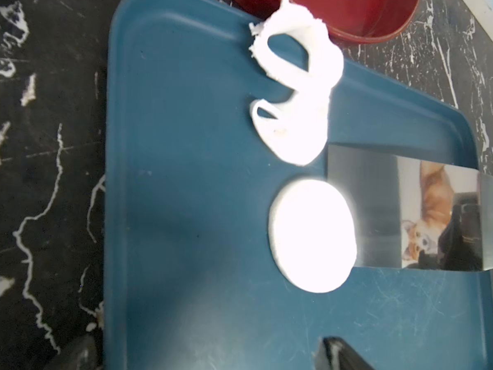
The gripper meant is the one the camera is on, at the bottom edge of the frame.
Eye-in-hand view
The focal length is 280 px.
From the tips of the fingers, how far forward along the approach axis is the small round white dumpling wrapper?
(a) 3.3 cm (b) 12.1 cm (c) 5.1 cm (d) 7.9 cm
(d)
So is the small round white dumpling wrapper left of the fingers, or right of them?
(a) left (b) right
(b)
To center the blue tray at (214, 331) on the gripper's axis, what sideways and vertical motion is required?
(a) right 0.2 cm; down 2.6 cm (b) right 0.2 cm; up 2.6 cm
(a)
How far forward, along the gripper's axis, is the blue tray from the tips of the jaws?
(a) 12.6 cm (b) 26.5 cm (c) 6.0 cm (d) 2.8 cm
(d)
